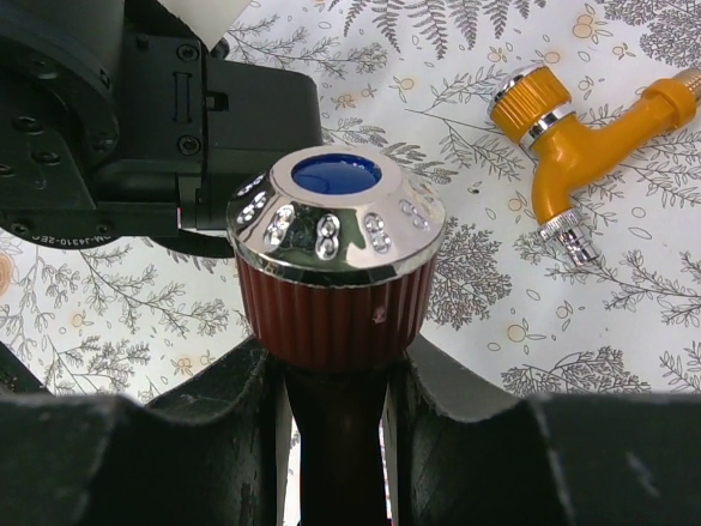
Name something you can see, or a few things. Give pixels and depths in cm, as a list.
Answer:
- brown faucet [336,268]: 6.9 cm

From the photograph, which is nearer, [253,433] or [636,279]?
[253,433]

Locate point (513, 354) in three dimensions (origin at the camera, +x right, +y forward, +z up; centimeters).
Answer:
(8.5, 24.6, -4.7)

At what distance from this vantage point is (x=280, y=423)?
9.9cm

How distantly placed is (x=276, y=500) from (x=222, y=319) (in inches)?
8.53

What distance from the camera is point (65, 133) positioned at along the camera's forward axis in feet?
0.361

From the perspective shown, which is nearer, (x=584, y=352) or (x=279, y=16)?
(x=584, y=352)

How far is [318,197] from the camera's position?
0.251 ft

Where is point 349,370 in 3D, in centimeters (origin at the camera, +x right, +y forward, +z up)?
(0.0, 8.4, -1.9)

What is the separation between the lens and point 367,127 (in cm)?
30.3

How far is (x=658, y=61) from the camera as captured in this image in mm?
264

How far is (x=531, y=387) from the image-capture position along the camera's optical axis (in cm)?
24.0

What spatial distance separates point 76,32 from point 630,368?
25.7 centimetres

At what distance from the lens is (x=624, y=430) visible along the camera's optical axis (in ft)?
0.109

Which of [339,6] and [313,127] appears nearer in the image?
[313,127]

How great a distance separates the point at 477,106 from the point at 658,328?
158mm

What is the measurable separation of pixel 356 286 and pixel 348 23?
1.015 feet

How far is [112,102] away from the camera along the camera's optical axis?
0.111 metres
